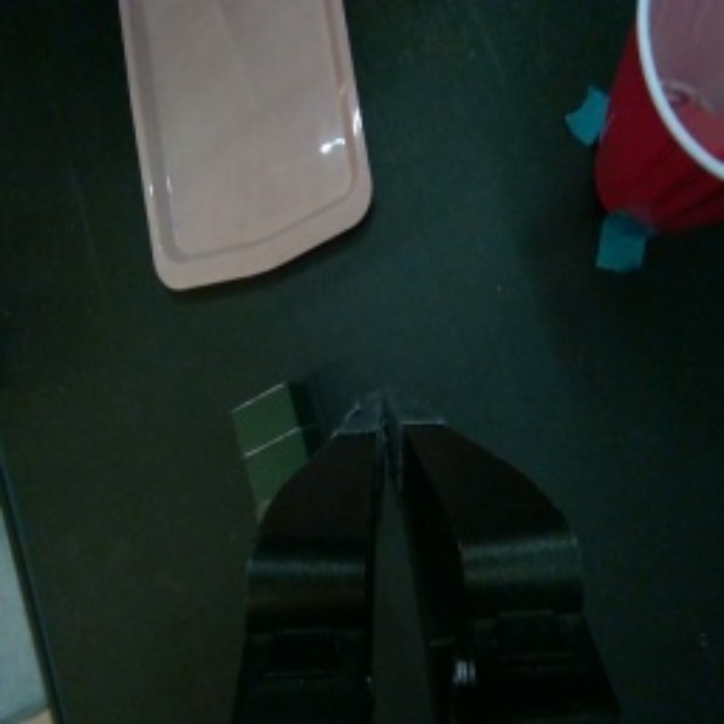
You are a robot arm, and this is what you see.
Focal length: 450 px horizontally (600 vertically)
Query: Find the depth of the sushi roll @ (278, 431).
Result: 24.7 cm
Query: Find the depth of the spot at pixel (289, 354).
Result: 28.8 cm
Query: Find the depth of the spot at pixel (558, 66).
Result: 26.9 cm
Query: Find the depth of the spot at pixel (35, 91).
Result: 33.3 cm
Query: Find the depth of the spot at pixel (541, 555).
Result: 7.1 cm
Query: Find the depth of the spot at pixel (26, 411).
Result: 31.3 cm
